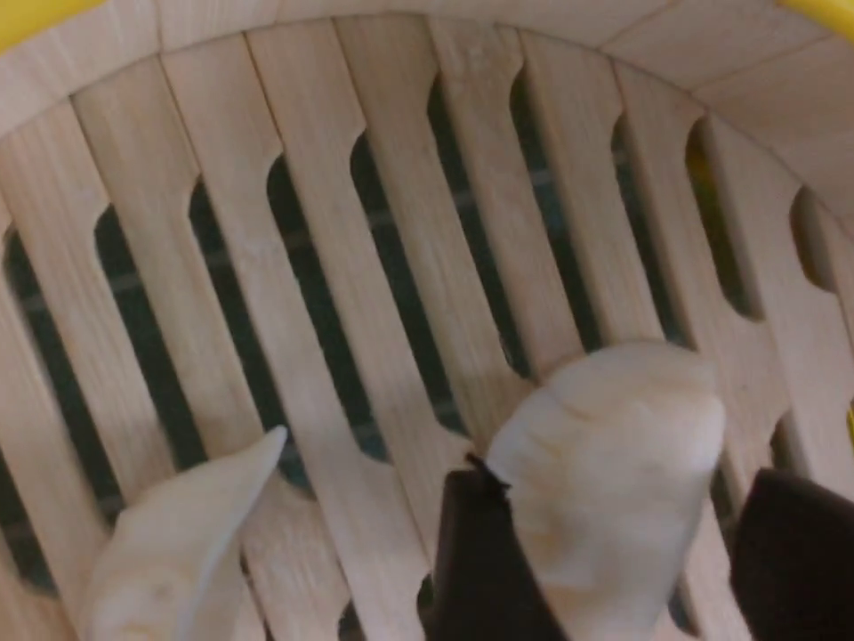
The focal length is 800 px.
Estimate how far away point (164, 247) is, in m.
0.13
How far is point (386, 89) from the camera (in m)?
0.13
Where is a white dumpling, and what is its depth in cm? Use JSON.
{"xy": [165, 588], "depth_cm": 11.4}
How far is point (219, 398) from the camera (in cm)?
12.8
